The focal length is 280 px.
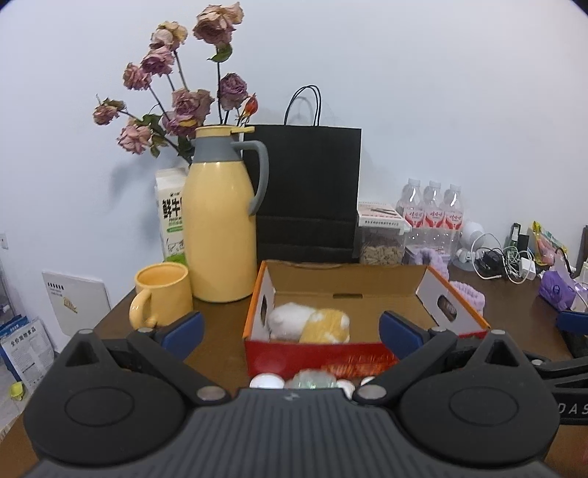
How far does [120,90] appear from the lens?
598mm

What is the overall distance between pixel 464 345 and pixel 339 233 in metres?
0.516

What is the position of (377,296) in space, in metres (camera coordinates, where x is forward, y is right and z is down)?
(0.519, 0.168, 0.101)

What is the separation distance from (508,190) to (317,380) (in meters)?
0.795

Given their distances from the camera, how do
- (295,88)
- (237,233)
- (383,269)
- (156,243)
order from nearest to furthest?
1. (237,233)
2. (383,269)
3. (295,88)
4. (156,243)

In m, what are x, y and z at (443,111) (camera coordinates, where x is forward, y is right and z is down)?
(0.581, 0.400, -0.355)

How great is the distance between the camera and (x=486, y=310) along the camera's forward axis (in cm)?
45.8

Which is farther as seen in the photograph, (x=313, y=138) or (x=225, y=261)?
(x=313, y=138)

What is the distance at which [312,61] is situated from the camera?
0.566 metres

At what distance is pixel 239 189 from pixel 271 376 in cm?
29.6

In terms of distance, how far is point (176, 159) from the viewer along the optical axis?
667mm

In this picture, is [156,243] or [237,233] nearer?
[237,233]

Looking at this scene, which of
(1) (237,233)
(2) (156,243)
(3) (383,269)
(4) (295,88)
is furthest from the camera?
(2) (156,243)

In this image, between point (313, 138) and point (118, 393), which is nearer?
point (118, 393)

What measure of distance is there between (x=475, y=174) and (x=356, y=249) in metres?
0.422

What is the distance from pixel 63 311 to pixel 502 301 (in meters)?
1.557

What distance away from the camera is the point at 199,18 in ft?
0.926

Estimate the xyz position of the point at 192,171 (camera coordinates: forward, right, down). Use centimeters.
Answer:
(43.6, -17.1, -12.7)

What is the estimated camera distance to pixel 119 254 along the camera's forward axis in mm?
773

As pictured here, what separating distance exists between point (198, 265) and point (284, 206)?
0.229m

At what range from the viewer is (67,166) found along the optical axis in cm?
67.9

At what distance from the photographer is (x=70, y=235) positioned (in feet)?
2.505

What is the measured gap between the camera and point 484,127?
58.1 centimetres
